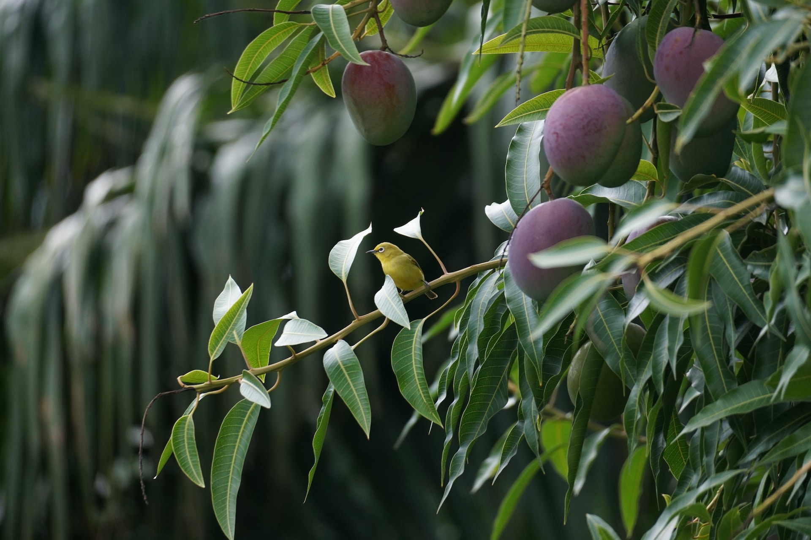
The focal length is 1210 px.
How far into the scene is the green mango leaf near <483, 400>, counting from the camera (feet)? 4.4
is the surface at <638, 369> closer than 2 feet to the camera no
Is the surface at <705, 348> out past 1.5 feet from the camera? yes
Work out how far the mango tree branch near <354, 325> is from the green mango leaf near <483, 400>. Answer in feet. 0.6
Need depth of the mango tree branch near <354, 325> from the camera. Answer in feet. 4.3
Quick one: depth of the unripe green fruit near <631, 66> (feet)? 4.1
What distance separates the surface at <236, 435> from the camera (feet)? 4.2
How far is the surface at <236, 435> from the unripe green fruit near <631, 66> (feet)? 1.8
